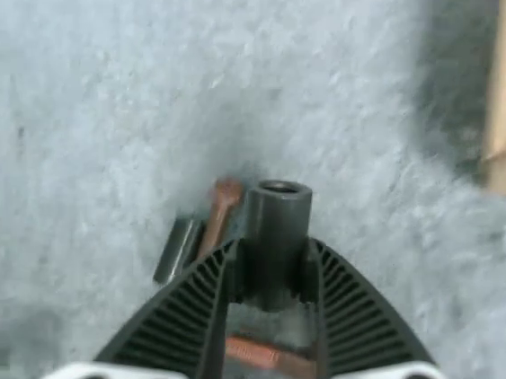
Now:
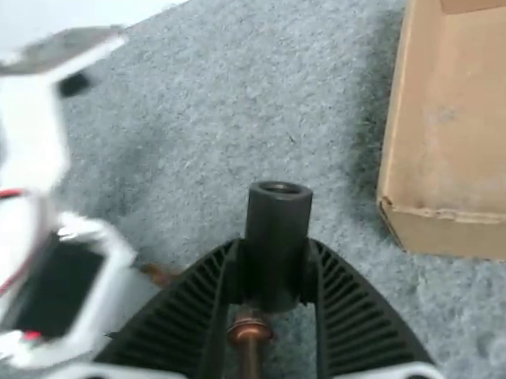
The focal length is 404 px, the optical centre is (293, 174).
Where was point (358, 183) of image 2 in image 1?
[429, 110]
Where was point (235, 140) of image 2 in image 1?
[271, 54]
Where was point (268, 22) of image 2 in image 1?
out of view
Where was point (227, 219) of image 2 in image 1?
[272, 150]
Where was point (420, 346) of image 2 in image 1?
on the gripper
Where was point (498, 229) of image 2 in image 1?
out of view
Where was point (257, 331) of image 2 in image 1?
hidden
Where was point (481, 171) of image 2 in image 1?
out of view
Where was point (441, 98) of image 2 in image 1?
out of view
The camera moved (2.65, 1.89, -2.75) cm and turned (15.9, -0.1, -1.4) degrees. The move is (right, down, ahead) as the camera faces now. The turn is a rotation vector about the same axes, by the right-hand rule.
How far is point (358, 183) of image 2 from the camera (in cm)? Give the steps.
Same point in image 1: (429, 110)
Lens distortion: small
Without the rotation = (429, 110) rotated by (-15.9, 0.1, 1.4) degrees = (429, 226)
Disparity in x = 429 - 358 = 71 px
Pixels from centre = 429 - 293 = 136 px
Depth = (focal length * move right - pixels from centre * move ahead) / disparity = (404 * 2.65 - 136 * (-2.75)) / 71 = (1070.6 - (-374)) / 71 = 1444.6 / 71 = 20.3 cm
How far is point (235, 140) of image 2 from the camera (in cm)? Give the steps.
Same point in image 1: (271, 54)
Lens distortion: small
Without the rotation = (271, 54) rotated by (-15.9, 0.1, 1.4) degrees = (274, 169)
Disparity in x = 274 - 235 = 39 px
Pixels from centre = 274 - 293 = -19 px
Depth = (focal length * move right - pixels from centre * move ahead) / disparity = (404 * 2.65 - (-19) * (-2.75)) / 39 = (1070.6 - 52.25) / 39 = 1018.35 / 39 = 26.1 cm
